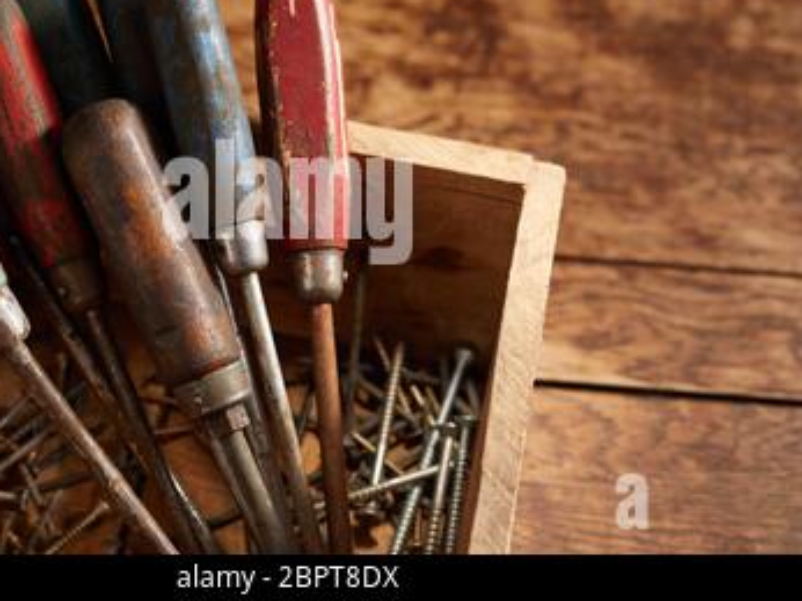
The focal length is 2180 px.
Estimate depth: the screw located at <457, 483>.
~32.2 inches
Estimate depth: the screwdriver located at <225, 161>.
~29.2 inches
Estimate depth: point <462, 277>.
~33.2 inches
Estimate depth: the screwdriver shaft located at <330, 430>.
~30.0 inches
